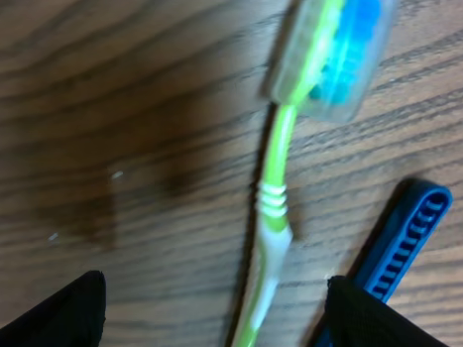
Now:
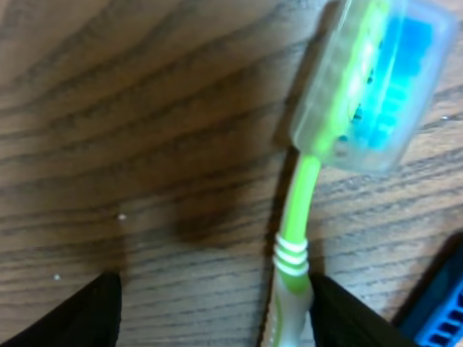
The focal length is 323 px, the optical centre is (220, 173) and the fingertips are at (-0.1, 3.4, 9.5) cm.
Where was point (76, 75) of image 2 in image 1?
[76, 41]
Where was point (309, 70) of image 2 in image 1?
[284, 38]
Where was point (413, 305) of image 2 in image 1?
[372, 244]
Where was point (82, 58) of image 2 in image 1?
[83, 25]
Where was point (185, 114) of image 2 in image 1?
[178, 77]
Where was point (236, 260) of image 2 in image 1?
[222, 211]
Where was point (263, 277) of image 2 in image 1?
[246, 226]
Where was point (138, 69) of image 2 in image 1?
[134, 36]
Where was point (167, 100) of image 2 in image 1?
[161, 64]
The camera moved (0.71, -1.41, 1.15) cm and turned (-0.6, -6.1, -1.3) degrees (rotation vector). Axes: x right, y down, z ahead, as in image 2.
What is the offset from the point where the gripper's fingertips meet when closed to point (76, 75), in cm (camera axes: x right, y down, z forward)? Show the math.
In image 1: (76, 41)
Lens distortion: small
Without the rotation = (76, 41) rotated by (0.6, 6.1, 1.3) degrees = (118, 40)
Disparity in x = 118 - 76 = 42 px
Pixels from centre = 118 - 220 = -102 px
Depth = (focal length × move right - pixels from centre × move ahead) / disparity = (323 × 0.71 - (-102) × 1.15) / 42 = (229.33 - (-117.3)) / 42 = 346.63 / 42 = 8.3 cm
Right of the camera = (x - centre x) × depth / focal length = (76 - 220) × 8.3 / 323 = -3.7 cm
Down from the camera = (y - centre y) × depth / focal length = (75 - 173) × 8.3 / 323 = -2.5 cm
Offset = (right, down, depth) - fingertips = (-3.7, -2.5, 8.3) - (-0.1, 3.4, 9.5) = (-3.6, -5.9, -1.2) cm
If I closed now, would that point be between the fingertips? no
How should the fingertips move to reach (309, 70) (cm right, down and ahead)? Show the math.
In image 1: (284, 38)
Lens distortion: small
Without the rotation = (284, 38) rotated by (0.6, 6.1, 1.3) degrees = (324, 32)
Disparity in y = 32 - 70 = -38 px
Pixels from centre = 32 - 173 = -141 px
Depth = (focal length × move down - pixels from centre × move ahead) / disparity = (323 × (-1.41) - (-141) × 1.15) / (-38) = (-455.43 - (-162.15)) / (-38) = -293.28 / (-38) = 7.7 cm
Right of the camera = (x - centre x) × depth / focal length = (309 - 220) × 7.7 / 323 = 2.1 cm
Down from the camera = (y - centre y) × depth / focal length = (70 - 173) × 7.7 / 323 = -2.5 cm
Offset = (right, down, depth) - fingertips = (2.1, -2.5, 7.7) - (-0.1, 3.4, 9.5) = (2.2, -5.9, -1.8) cm
If I closed now, would that point be between the fingertips? no
